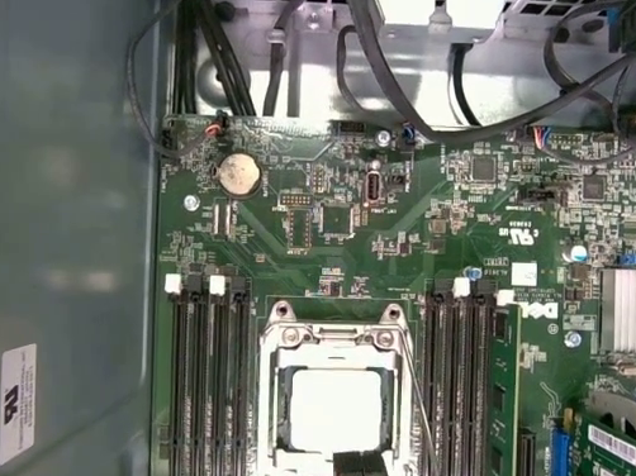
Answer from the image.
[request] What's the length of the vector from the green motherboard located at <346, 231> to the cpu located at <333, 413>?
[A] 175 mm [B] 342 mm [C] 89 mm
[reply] C
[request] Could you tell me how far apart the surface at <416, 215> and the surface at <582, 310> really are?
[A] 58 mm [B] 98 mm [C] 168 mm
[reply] B
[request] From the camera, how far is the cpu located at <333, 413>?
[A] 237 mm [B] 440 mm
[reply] A
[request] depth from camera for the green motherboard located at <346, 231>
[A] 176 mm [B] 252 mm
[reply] B
